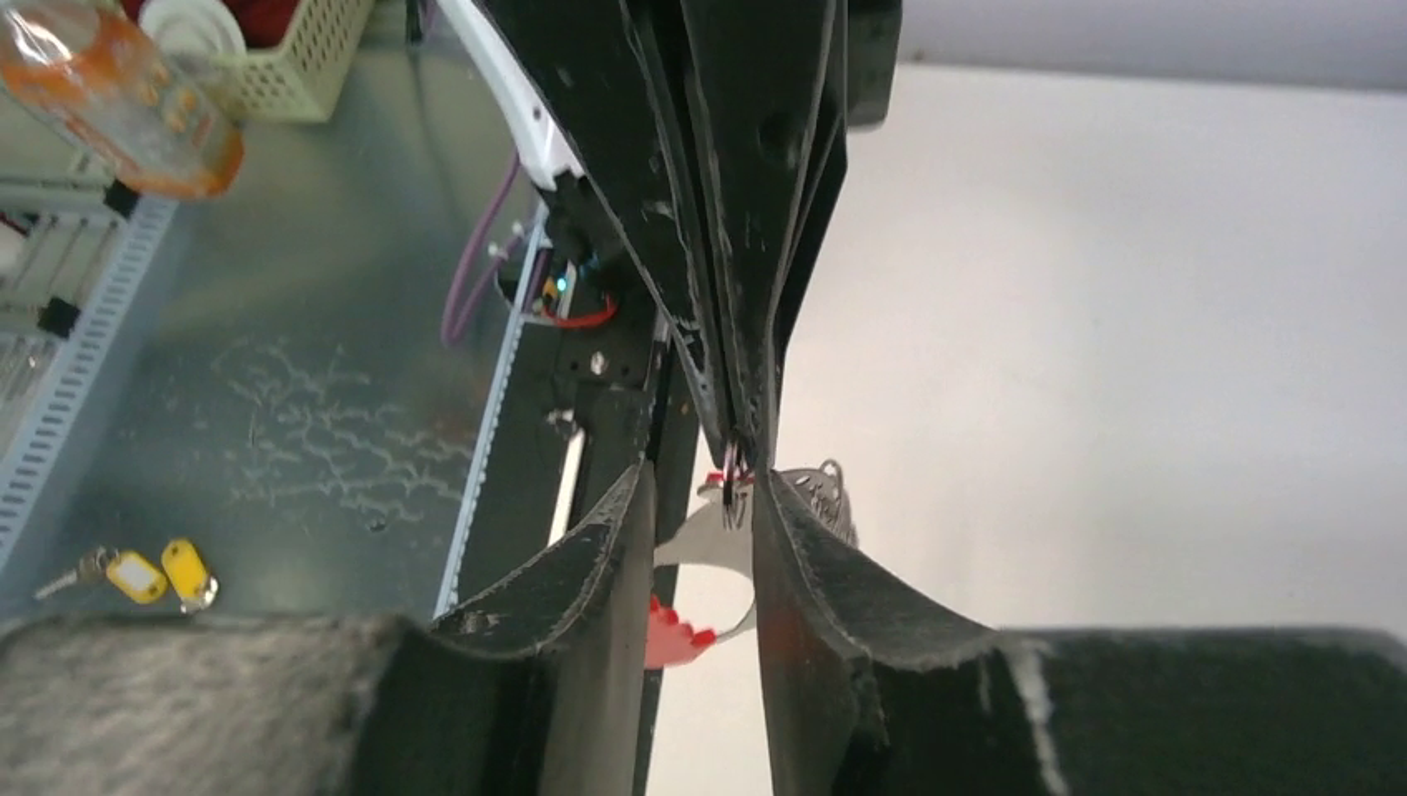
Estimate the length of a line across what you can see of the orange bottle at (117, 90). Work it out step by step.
Physical size ~ 9.4 cm
Edges: (79, 139), (154, 45)
Size in pixels = sqrt((154 - 79)**2 + (139 - 45)**2) = 120 px
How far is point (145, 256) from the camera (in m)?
0.617
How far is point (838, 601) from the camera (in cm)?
8.1
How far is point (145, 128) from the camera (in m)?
0.551
